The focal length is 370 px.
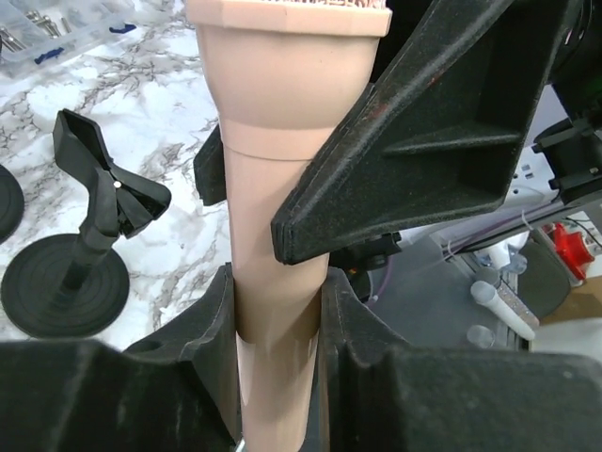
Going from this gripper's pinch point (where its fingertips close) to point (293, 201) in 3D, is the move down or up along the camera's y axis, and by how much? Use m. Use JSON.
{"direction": "up", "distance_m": 0.026}

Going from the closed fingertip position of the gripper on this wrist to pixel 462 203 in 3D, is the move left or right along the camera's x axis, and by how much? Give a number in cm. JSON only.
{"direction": "right", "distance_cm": 5.8}

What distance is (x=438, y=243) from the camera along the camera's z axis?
0.830m

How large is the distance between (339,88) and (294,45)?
0.014m

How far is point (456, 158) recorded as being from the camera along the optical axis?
0.389ft

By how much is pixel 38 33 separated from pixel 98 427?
0.567m

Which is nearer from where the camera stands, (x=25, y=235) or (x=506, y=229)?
(x=25, y=235)

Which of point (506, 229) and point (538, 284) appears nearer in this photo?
point (506, 229)

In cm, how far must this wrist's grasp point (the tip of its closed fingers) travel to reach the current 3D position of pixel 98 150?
13.9

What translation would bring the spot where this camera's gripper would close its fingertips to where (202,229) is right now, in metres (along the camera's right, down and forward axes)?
(-0.127, -0.020, 0.339)

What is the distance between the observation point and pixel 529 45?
0.329 feet

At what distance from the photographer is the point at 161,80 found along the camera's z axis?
1.764 feet

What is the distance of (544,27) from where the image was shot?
9.7 cm

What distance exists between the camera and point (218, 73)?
0.273ft

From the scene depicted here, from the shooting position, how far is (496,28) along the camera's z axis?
0.335ft

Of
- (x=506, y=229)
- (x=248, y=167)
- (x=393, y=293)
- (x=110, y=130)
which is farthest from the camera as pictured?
(x=506, y=229)

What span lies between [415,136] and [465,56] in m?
0.025

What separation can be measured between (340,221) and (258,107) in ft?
0.113

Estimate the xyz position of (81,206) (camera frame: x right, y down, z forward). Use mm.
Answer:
(-247, -26, 406)

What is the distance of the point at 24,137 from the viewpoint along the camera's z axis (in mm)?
397

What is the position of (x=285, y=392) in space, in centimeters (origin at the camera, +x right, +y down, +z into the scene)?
(-0.7, 6.4, 14.5)

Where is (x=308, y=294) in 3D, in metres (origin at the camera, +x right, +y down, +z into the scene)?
(0.002, 0.021, 0.122)

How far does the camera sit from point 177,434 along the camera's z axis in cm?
6.7

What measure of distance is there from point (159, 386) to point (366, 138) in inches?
2.63

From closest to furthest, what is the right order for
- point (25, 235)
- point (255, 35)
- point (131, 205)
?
1. point (255, 35)
2. point (131, 205)
3. point (25, 235)

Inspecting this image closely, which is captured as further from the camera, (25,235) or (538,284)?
(538,284)

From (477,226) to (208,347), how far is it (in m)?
0.785
